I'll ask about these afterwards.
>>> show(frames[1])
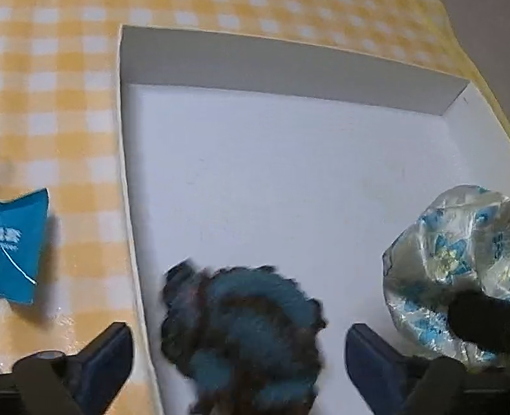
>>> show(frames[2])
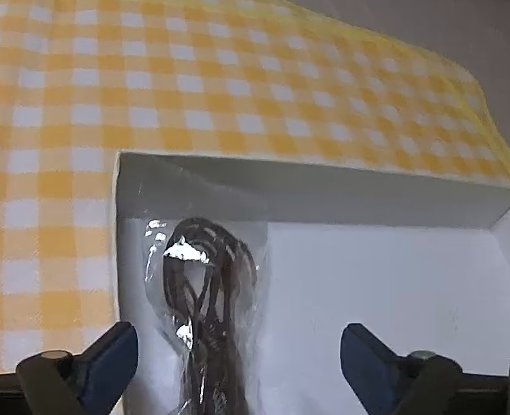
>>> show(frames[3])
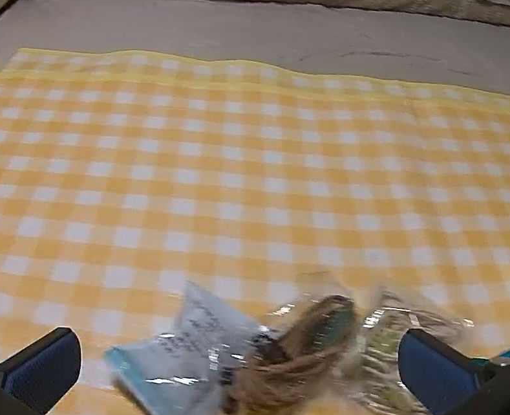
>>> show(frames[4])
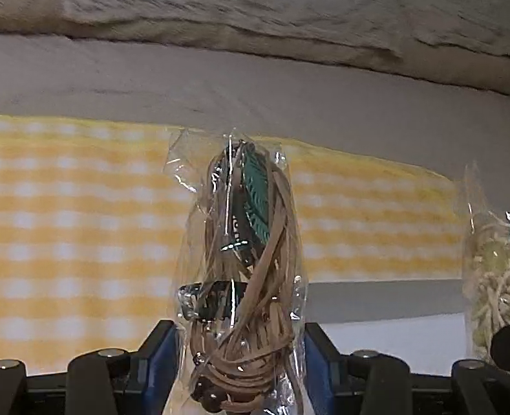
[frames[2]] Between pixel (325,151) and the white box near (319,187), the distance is 8.4 cm.
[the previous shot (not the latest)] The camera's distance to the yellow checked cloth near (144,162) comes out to 41.6 cm.
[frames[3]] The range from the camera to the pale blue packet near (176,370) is 25.1 cm.
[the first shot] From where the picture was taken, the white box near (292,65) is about 33.9 cm away.
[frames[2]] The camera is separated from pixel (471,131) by 46.9 cm.
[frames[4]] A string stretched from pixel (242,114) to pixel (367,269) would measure 29.0 cm.
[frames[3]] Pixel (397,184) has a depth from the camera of 43.4 cm.
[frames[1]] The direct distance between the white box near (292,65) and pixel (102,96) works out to 13.7 cm.
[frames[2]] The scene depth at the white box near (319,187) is 27.5 cm.
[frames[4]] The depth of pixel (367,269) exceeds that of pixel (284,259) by 31.1 cm.
